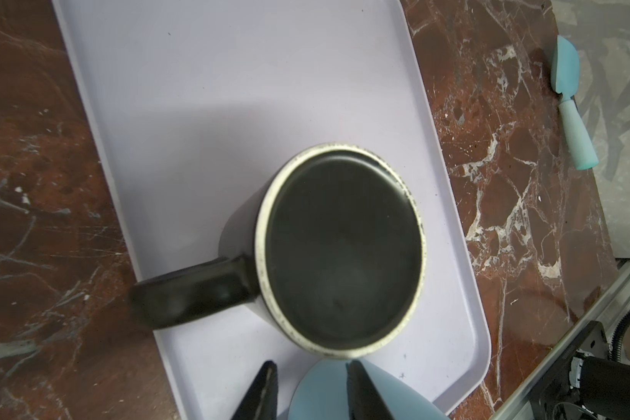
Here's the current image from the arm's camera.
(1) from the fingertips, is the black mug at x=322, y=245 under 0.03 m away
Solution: No
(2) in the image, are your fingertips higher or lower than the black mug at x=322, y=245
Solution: Lower
